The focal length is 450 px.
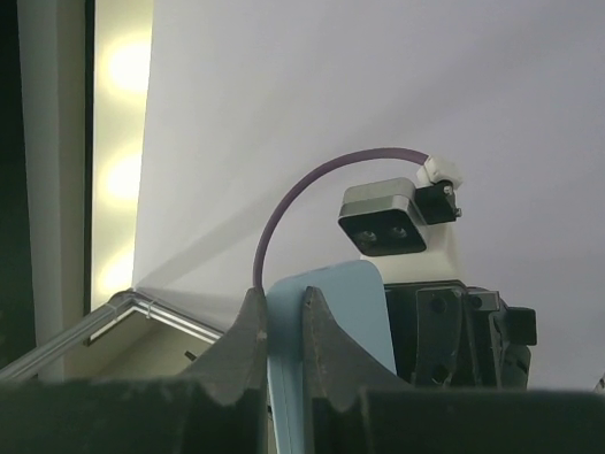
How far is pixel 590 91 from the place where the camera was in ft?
2.02

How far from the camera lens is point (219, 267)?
0.94 m

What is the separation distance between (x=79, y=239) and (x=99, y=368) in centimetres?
135.4

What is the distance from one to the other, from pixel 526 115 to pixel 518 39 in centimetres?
10.4

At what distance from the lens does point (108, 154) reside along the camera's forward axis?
101.84 inches

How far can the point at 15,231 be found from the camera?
232.9 centimetres

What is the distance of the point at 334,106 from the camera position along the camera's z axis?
29.25 inches

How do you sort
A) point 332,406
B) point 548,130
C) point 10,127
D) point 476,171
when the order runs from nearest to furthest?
point 332,406
point 548,130
point 476,171
point 10,127

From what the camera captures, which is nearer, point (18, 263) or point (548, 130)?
point (548, 130)

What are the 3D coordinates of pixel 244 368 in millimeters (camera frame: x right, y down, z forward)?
(-11, 26, 80)

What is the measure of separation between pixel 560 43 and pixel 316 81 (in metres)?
0.35

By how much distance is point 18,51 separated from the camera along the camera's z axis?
2.14 m

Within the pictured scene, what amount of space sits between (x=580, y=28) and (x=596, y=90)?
0.08m

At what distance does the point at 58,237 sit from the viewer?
2.38 meters

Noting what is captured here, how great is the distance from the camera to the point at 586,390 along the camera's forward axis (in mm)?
745

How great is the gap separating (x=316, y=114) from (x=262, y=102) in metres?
0.10

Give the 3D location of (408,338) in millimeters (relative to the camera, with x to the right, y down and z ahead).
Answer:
(55, 58, 233)

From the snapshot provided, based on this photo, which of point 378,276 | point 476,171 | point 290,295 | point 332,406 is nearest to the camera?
point 332,406

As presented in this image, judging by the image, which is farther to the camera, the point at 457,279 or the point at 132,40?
the point at 132,40

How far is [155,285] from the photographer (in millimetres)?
1038

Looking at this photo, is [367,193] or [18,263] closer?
[367,193]

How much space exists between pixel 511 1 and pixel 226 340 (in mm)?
682

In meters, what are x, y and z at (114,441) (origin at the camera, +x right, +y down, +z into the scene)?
(-0.013, 0.015, 0.030)
